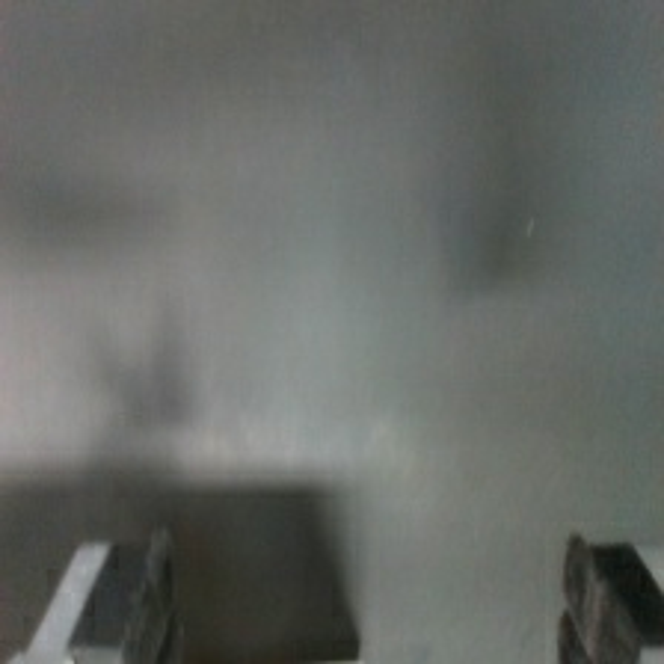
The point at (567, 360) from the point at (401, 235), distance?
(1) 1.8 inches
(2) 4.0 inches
(1) 1.8 inches
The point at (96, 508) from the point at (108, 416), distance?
0.5 inches
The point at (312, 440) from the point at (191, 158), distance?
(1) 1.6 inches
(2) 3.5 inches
(1) 1.6 inches
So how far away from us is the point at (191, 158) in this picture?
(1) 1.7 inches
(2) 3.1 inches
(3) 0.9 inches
(2) 3.1 inches
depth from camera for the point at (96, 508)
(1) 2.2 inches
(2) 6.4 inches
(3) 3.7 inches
(3) 3.7 inches
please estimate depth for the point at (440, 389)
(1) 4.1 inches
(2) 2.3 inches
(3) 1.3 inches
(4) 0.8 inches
(1) 4.1 inches
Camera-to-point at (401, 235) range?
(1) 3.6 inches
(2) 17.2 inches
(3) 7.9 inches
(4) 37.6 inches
(1) 3.6 inches
